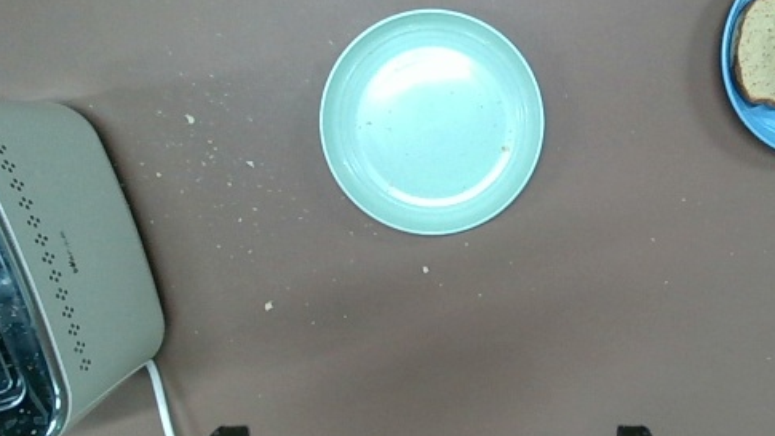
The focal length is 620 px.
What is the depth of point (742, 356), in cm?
63.2
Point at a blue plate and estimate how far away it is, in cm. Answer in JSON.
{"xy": [432, 110], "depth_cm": 56.5}
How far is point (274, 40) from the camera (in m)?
0.55
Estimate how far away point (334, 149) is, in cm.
55.3
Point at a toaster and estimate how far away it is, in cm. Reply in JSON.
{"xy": [59, 305], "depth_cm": 41.8}
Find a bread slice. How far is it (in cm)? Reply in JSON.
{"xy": [766, 66], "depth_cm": 57.3}
